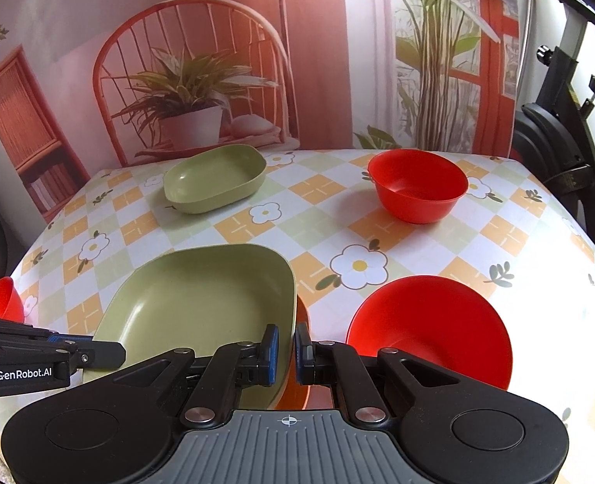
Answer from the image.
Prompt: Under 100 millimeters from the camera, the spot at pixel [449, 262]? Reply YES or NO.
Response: NO.

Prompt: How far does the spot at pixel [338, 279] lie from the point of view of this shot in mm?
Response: 268 millimeters.

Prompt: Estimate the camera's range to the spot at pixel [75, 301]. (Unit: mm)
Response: 277 millimeters.

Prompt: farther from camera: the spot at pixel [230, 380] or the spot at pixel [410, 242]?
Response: The spot at pixel [410, 242].

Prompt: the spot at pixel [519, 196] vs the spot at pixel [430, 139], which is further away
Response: The spot at pixel [430, 139].

